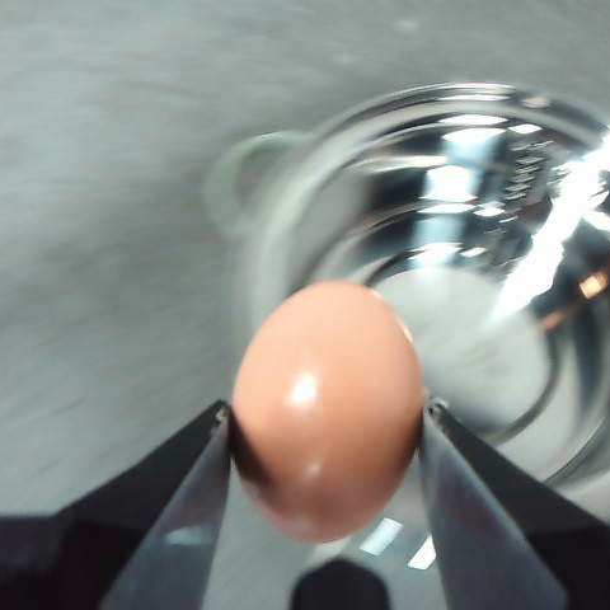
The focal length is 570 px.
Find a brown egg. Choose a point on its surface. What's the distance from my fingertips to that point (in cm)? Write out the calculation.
Where the fingertips would meet: at (332, 413), depth ≈ 13.4 cm
Brown egg: at (329, 393), depth ≈ 11.0 cm
Forward = object depth - fingertip depth = 11.0 - 13.4 = -2.4 cm
Right of the fingertips ≈ 0.0 cm
Down from the fingertips ≈ -0.9 cm
Distance = √(forward² + right² + down²) = √((-2.4)² + 0.0² + (-0.9)²) = 2.6 cm
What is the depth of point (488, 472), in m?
0.10
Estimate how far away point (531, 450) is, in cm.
32.2
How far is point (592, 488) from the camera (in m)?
0.24
